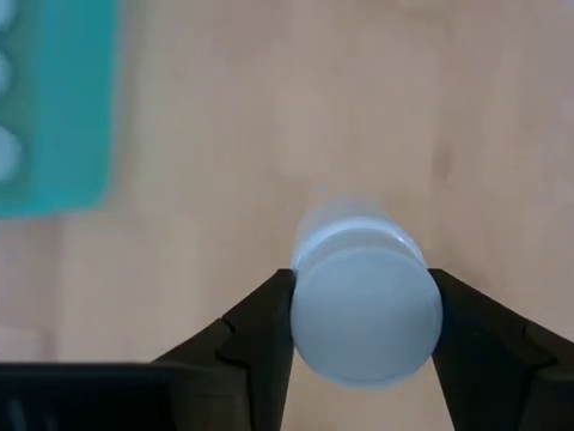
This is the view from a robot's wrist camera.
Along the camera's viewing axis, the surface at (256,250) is 10 inches out.
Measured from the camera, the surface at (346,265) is 4 inches away.
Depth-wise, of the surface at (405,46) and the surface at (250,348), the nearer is the surface at (250,348).
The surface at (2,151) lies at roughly 10 inches from the camera.
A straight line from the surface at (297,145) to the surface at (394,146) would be 2 inches long.
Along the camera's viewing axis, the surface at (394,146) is 9 inches out.
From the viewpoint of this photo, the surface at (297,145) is 9 inches away.
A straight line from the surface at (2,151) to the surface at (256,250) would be 7 inches long.
